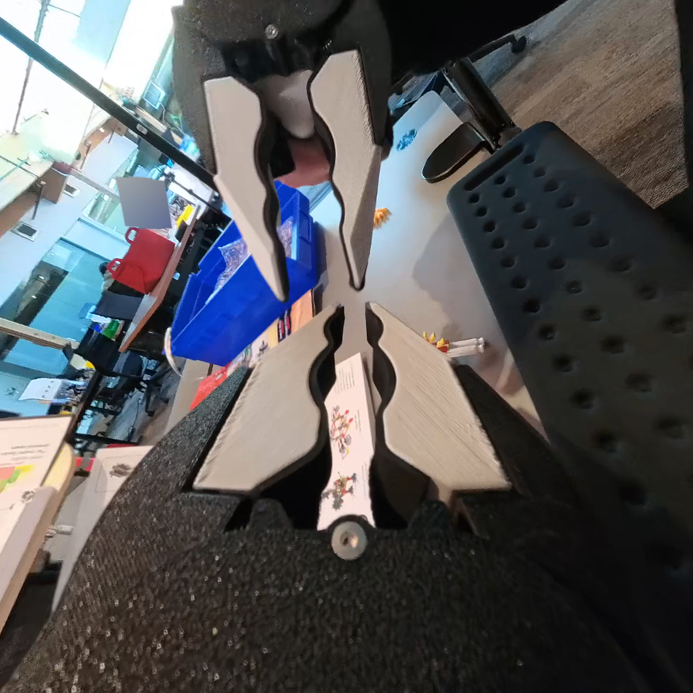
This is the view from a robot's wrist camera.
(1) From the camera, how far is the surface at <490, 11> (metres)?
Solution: 0.213
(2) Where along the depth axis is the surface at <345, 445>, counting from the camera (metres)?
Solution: 0.275
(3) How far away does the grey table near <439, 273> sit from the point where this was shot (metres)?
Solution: 0.293
